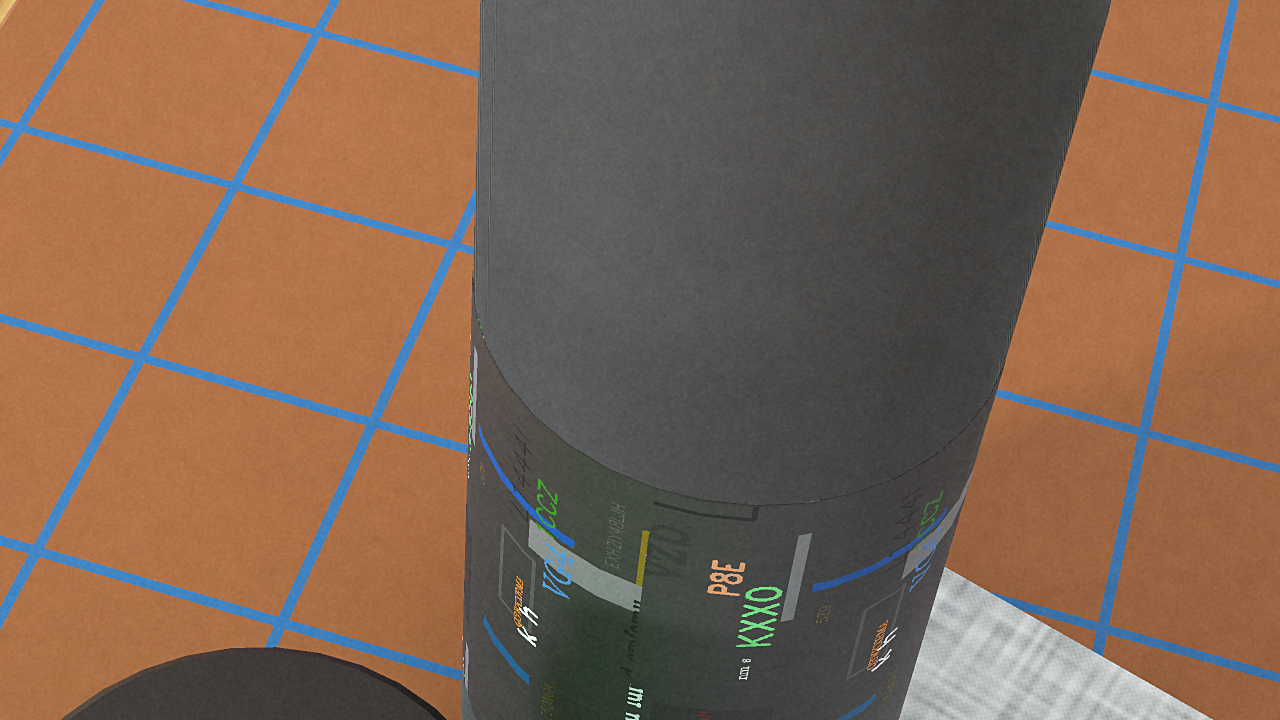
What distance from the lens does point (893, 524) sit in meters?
0.399

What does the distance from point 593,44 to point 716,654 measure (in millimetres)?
129

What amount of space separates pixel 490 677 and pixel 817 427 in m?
0.121

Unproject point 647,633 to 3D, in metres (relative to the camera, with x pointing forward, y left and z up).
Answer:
(0.414, -0.001, -0.045)

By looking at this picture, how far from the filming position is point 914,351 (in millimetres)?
360

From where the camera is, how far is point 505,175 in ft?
1.180

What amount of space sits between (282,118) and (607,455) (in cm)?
27.8

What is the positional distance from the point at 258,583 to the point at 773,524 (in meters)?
0.195

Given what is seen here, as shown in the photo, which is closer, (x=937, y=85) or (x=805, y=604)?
(x=937, y=85)

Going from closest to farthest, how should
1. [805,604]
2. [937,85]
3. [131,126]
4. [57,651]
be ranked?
[937,85], [805,604], [57,651], [131,126]

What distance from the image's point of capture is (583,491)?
392 mm

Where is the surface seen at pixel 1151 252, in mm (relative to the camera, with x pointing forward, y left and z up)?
(628, -128, 27)

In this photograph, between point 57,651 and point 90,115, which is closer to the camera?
point 57,651

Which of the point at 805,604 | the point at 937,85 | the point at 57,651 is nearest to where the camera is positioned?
the point at 937,85

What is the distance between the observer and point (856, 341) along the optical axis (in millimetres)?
353

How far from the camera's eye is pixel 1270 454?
1.940 feet

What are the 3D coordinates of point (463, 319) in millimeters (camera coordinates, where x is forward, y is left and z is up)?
(599, 42, 10)

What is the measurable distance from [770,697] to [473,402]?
0.235 ft

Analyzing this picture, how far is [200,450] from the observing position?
0.571m

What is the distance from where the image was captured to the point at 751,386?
1.177 ft

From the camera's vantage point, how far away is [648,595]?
40.5cm

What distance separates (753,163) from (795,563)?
9.3cm

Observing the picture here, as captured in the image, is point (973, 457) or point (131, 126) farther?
point (131, 126)
